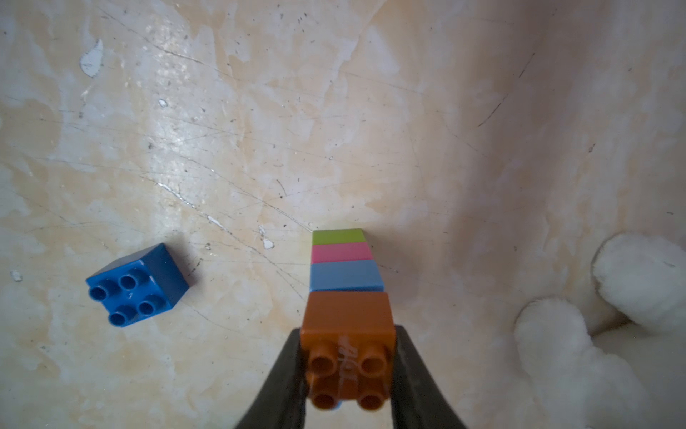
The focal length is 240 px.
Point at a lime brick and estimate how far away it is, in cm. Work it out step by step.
Pixel: (337, 237)
Edge pixels: (312, 238), (363, 235)
Size in the image = sqrt((363 - 312)^2 + (238 - 235)^2) = 51 px
Real size ≈ 3.1 cm
Depth = focal length * real size / size in the image = 240 * 3.1 / 51 = 14.6 cm
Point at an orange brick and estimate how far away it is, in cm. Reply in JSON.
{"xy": [346, 315], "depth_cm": 8.5}
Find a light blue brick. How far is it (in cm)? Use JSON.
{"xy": [345, 274], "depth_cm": 10.8}
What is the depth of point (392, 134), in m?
0.142
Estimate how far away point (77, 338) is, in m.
0.155
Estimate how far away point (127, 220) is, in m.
0.138
